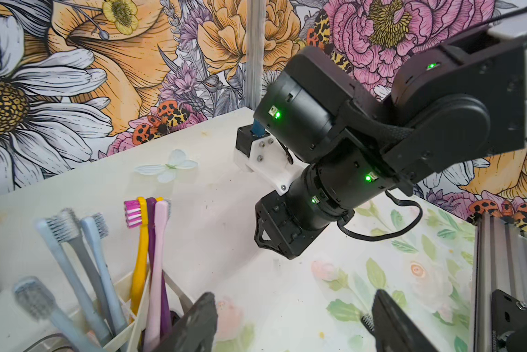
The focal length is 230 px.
You're trying to reach the pink toothbrush at column 163, row 206. Move left or right?
left
how far forward along the gripper's pointing direction is the pink toothbrush at column 163, row 206 relative to the finger tips
(in centimetres) A rough figure will do.
10
